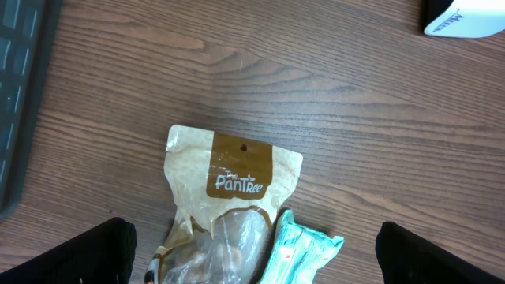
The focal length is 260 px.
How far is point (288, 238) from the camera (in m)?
0.278
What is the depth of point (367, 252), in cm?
31.8
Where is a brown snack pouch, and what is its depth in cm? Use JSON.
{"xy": [232, 174], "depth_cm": 25.4}
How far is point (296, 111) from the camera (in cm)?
30.5
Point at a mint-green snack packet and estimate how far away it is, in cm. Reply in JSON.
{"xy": [305, 248], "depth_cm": 27.4}
